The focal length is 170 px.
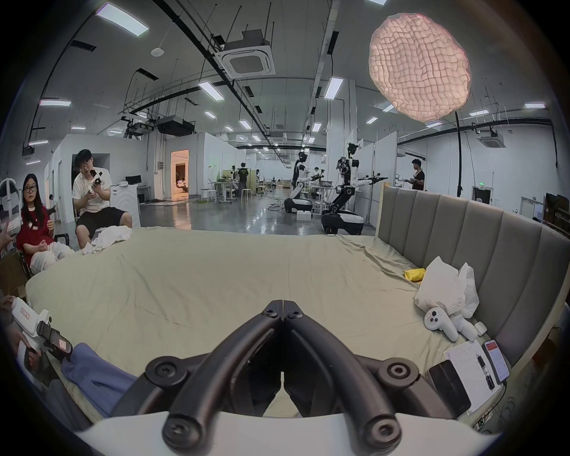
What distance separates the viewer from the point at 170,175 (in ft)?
19.327

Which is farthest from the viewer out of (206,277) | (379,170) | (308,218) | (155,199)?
(155,199)

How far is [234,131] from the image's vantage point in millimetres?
6490

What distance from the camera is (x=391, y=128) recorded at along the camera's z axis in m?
5.580

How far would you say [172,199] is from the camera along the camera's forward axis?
18.736ft

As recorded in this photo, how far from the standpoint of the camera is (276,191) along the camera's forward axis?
6485 mm

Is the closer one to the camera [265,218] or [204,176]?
[265,218]

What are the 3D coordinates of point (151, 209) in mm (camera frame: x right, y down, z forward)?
(-4392, -632, 4407)

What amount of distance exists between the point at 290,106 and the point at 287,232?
5.891 metres

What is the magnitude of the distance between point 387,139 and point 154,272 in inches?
128.49

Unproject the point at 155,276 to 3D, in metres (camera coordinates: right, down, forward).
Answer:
(-0.482, 0.179, 0.487)

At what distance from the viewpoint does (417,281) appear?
51.2 cm

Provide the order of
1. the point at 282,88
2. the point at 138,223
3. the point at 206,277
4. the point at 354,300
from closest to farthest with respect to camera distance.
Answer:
the point at 354,300 < the point at 206,277 < the point at 138,223 < the point at 282,88

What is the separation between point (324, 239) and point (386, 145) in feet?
8.206

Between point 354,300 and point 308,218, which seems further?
point 308,218

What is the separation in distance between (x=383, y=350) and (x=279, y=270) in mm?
450

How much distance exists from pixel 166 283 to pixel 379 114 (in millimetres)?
8021

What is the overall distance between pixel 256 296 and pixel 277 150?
6.847 m

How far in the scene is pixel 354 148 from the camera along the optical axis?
92.33 inches

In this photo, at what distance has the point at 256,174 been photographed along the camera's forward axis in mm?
6347

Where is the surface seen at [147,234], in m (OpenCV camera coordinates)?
(-0.926, 0.041, 0.890)

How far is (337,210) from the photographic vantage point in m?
2.639

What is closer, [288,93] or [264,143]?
[288,93]
